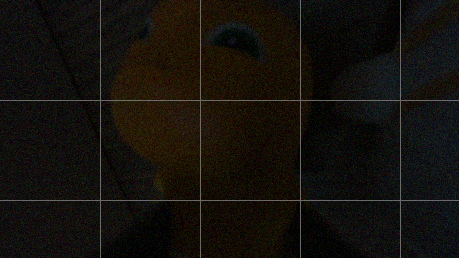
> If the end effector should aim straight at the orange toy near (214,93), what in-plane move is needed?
Left by 0.3 centimetres, then up by 5.4 centimetres.
